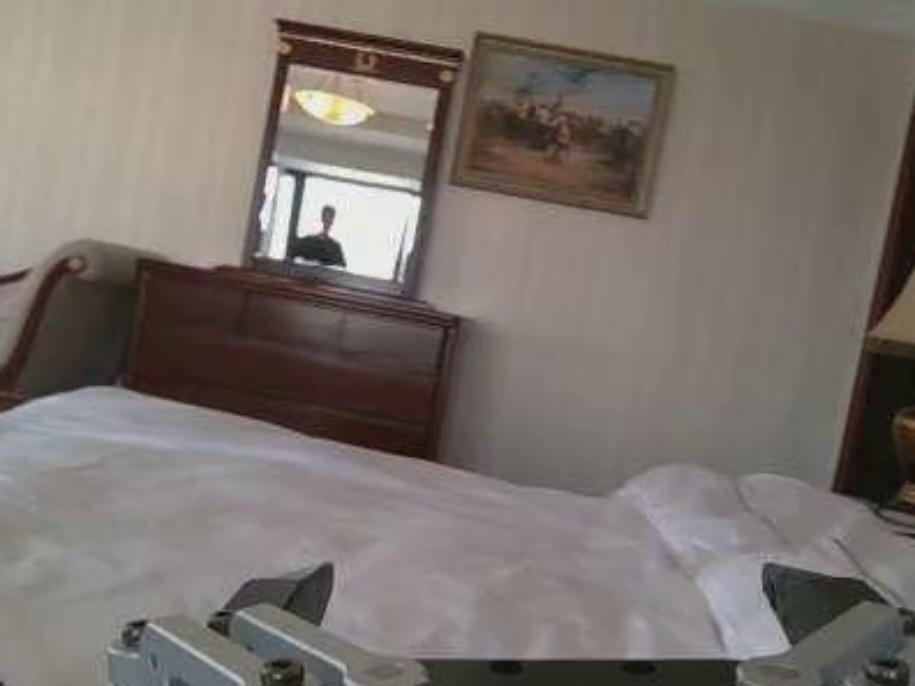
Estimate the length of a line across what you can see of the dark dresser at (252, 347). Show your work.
True span: about 112.2 cm
Endpoints: (135, 325), (446, 384)
Apparent span = sqrt((446 - 135)^2 + (384 - 325)^2) = 317 px
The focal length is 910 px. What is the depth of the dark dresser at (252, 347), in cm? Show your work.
Depth = focal length * true span / apparent span = 910 * 112.2 / 317 = 322.1 cm
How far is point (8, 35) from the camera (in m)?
3.617
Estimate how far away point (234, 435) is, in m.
1.471
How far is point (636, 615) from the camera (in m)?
0.965
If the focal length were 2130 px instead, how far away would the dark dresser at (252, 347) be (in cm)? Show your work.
Depth = focal length * true span / apparent span = 2130 * 112.2 / 317 = 753.9 cm
